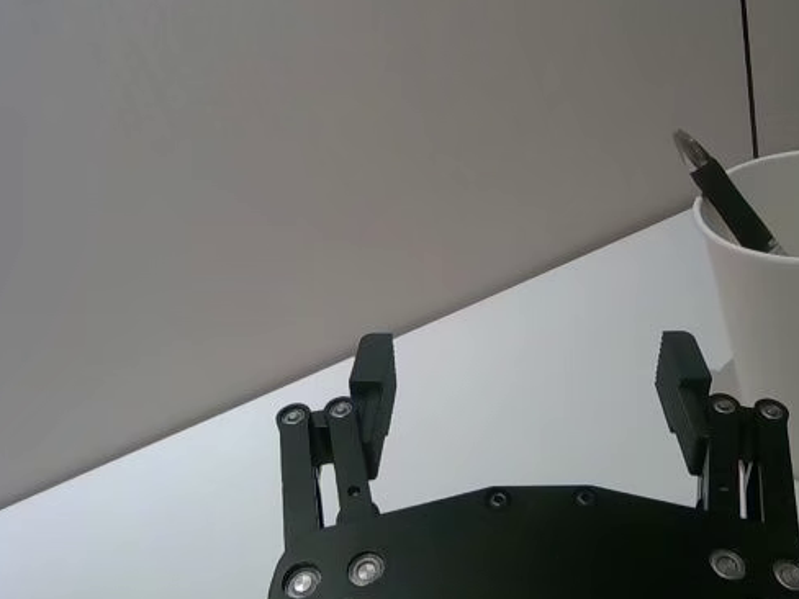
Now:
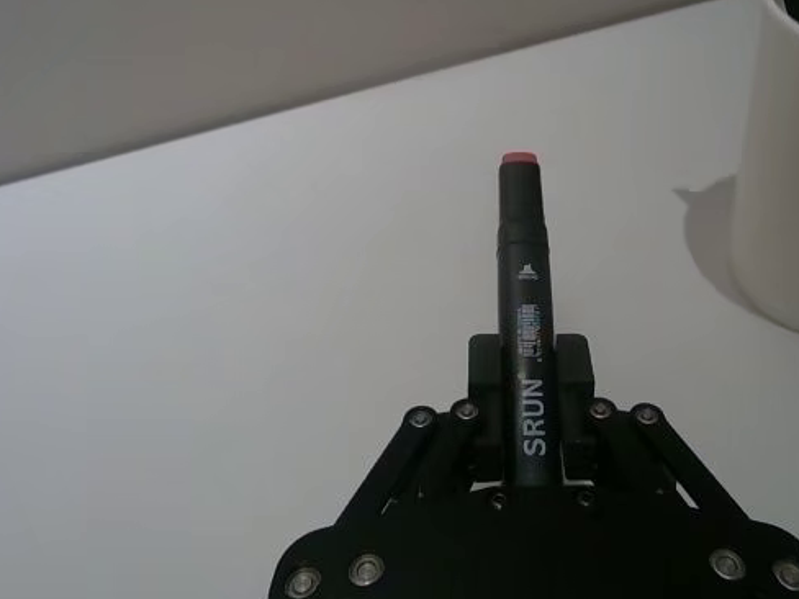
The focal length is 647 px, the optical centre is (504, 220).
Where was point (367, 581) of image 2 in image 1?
on the gripper
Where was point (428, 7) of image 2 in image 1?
[470, 248]
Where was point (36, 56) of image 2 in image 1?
[172, 337]
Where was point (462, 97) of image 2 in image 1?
[507, 317]
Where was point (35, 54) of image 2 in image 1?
[171, 335]
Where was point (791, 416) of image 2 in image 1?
out of view
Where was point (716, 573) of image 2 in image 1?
on the gripper
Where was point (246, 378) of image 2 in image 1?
hidden
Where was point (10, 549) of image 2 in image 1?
out of view
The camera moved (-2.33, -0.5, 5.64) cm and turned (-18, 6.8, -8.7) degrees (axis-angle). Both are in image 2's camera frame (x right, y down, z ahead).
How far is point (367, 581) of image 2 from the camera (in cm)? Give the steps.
Same point in image 1: it moves with the camera, so can't triangulate
Depth ~ 10.2 cm
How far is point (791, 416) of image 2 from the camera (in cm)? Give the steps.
Same point in image 1: out of view, so can't triangulate
Depth ~ 20.7 cm
